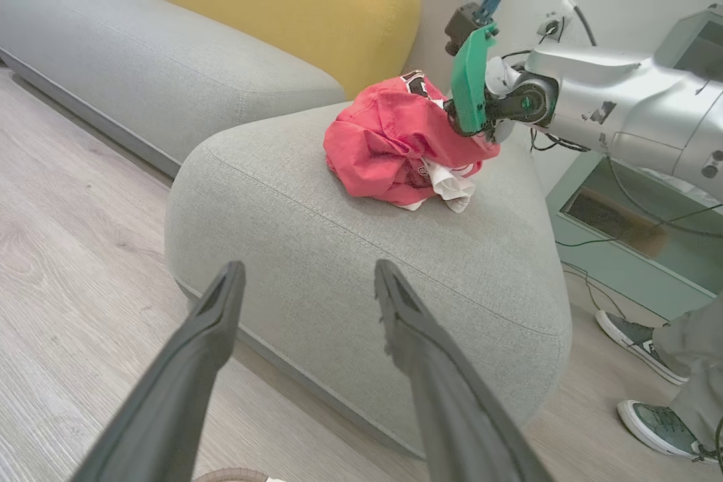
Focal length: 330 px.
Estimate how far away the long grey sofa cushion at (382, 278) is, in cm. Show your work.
Actual size ≈ 54.1 cm
Edges: (166, 227), (570, 324)
Size in pixels = √((570 − 166)² + (324 − 227)²) = 415 px
Distance from the camera = focal length × actual size ÷ size in pixels = 330 × 54.1 ÷ 415 = 43.0 cm
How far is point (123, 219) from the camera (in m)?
0.759
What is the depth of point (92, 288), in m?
0.596
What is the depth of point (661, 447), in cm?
65.3
